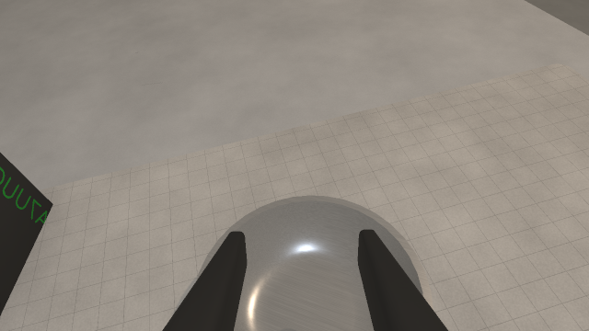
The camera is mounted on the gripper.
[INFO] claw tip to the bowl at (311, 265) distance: 47 mm
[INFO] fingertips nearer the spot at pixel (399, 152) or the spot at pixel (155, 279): The spot at pixel (155, 279)
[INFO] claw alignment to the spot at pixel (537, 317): Right 95 mm and down 40 mm
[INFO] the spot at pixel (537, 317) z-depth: 148 mm
